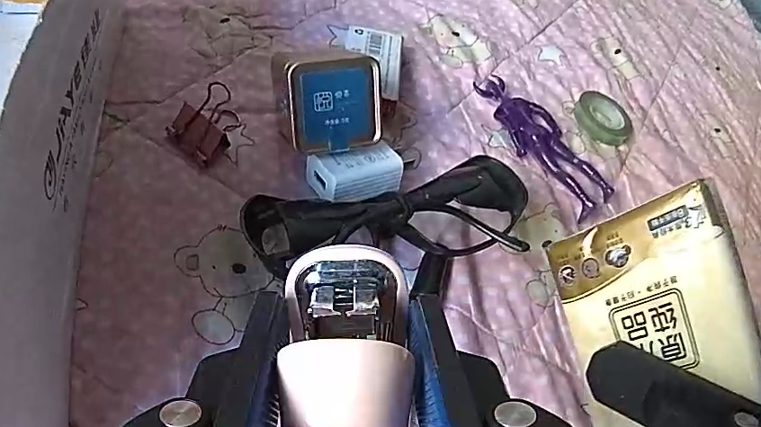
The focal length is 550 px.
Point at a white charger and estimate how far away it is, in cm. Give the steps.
Position in the image: (353, 176)
Endpoints: (307, 183), (403, 164)
Size in the image = sqrt((403 - 307)**2 + (183 - 164)**2) = 98 px
Real size ~ 5.2 cm
Depth = focal length * real size / size in the image = 550 * 5.2 / 98 = 29.2 cm
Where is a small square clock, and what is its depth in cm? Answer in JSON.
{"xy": [334, 103], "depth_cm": 27.5}
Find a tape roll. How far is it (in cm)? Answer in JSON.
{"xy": [606, 118], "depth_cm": 39.6}
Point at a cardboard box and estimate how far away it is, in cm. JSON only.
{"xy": [49, 132], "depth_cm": 17.9}
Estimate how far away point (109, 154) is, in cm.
28.2
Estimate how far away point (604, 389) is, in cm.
13.2
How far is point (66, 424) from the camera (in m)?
0.187
